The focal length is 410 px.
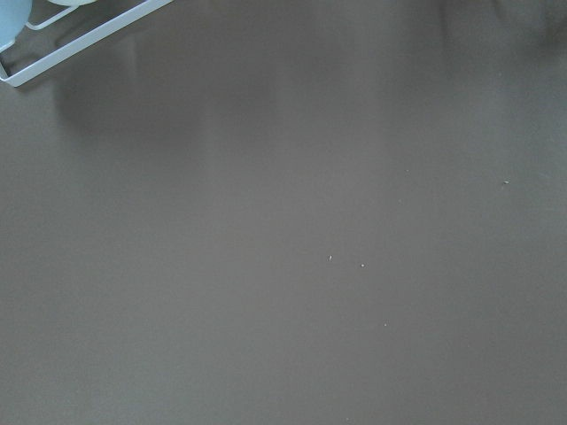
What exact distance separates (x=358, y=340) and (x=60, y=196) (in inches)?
10.52

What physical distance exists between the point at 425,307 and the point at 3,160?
0.362 m

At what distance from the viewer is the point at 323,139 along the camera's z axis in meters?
0.336

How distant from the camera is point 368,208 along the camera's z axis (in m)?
0.335

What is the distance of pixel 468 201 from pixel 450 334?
0.109 metres

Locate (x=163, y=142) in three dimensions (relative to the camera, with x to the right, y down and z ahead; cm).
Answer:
(-9.8, -5.9, 33.5)

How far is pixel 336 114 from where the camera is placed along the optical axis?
1.106ft

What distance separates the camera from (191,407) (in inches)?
12.93

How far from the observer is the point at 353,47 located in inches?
13.34

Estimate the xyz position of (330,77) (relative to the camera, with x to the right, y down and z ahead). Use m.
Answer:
(0.038, -0.113, 0.338)

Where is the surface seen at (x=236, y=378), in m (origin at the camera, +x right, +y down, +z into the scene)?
(-0.038, 0.131, 0.330)

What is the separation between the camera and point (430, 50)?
0.339 m

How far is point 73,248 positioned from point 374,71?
0.284 m

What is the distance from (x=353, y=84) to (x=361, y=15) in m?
0.058

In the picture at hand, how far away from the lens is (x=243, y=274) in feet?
1.091

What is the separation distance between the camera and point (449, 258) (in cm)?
33.4

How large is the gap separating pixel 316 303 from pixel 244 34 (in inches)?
8.96

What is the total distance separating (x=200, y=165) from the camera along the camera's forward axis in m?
0.335
